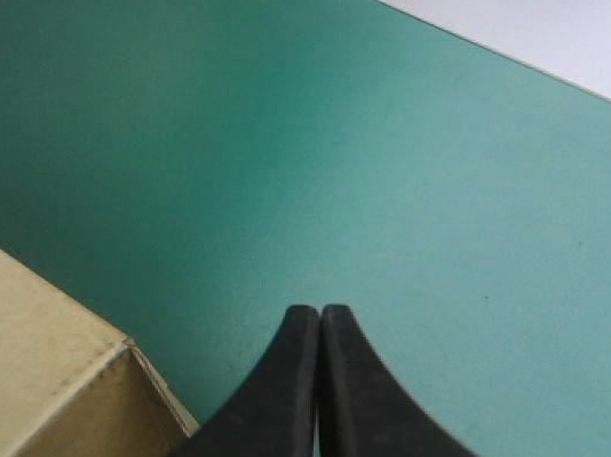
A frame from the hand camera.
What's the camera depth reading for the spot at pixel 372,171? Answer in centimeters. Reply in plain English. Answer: Maybe 46.5 centimeters.
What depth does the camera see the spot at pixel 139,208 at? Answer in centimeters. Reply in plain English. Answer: Close to 45.3 centimeters.
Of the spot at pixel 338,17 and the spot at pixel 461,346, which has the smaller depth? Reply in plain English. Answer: The nearer one is the spot at pixel 461,346.
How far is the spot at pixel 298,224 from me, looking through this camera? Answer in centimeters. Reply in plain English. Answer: Maybe 44.8 centimeters.
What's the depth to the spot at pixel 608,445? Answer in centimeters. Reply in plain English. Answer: 39.4 centimeters.
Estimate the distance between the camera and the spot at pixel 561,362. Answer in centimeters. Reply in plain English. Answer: Roughly 41.3 centimeters.
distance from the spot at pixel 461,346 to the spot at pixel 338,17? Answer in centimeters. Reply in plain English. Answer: Looks like 31.5 centimeters.
